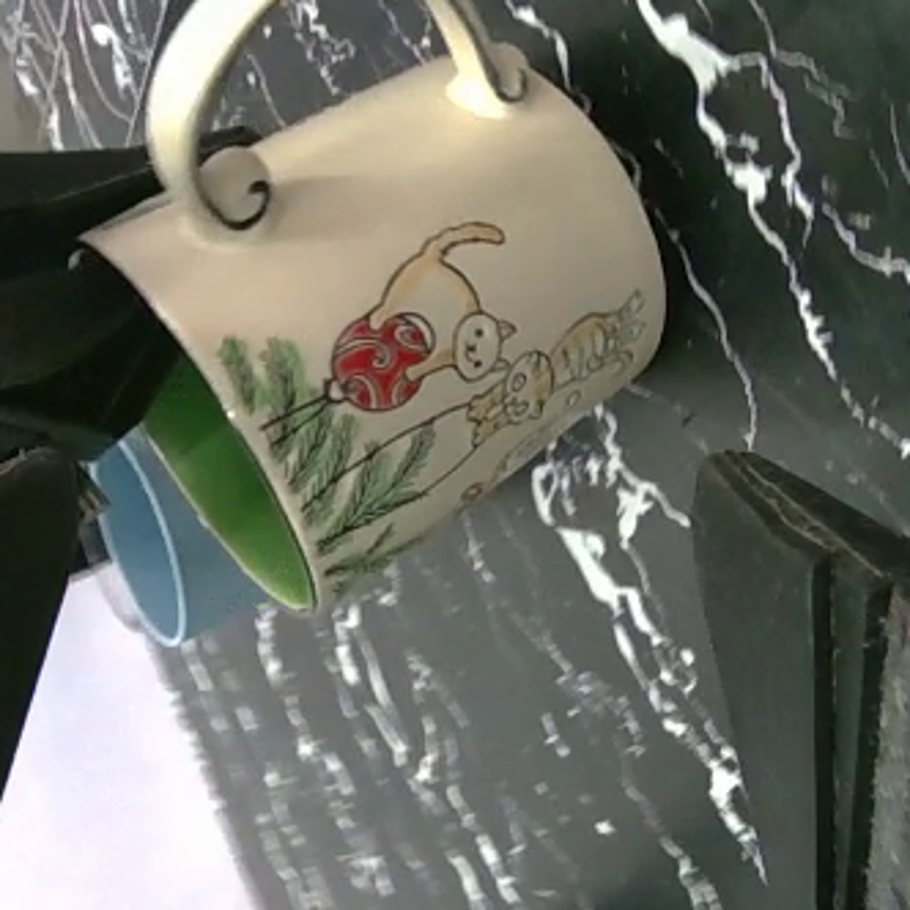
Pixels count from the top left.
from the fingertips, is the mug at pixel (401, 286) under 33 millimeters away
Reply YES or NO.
NO.
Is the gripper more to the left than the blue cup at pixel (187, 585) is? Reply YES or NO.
NO.
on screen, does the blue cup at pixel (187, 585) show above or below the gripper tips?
Below.
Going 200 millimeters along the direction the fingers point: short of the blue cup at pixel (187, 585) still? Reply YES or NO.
NO.
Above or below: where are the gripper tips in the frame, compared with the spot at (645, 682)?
Above.
